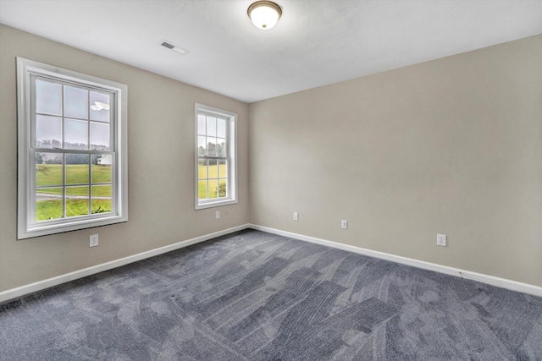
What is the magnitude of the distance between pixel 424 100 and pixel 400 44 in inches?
31.0

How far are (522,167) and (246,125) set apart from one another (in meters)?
3.98

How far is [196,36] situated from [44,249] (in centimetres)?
268

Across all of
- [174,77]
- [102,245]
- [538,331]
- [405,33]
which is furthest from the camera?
[174,77]

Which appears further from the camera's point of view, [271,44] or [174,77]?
[174,77]

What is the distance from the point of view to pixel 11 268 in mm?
2225

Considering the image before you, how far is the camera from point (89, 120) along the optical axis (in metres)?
2.77

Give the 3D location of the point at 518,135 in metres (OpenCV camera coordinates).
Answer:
(2.53, -0.46, 2.39)

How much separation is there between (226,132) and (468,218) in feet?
12.7

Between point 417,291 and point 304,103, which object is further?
point 304,103

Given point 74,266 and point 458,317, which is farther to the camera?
point 74,266

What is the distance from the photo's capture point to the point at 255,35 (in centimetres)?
233

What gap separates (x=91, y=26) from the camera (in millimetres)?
2197

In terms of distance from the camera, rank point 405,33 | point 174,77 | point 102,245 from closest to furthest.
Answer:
point 405,33 → point 102,245 → point 174,77

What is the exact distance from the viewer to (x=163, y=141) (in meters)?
3.40

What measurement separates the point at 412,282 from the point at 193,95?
12.9ft

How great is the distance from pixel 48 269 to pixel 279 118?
3710 millimetres

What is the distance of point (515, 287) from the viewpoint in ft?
7.82

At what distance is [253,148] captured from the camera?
4703 millimetres

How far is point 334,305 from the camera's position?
2.12 m

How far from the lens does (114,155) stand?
9.73 feet

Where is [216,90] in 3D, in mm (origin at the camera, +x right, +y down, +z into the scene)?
(-927, -1537, 3971)

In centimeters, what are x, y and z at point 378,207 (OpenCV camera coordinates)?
(150, 38, 326)
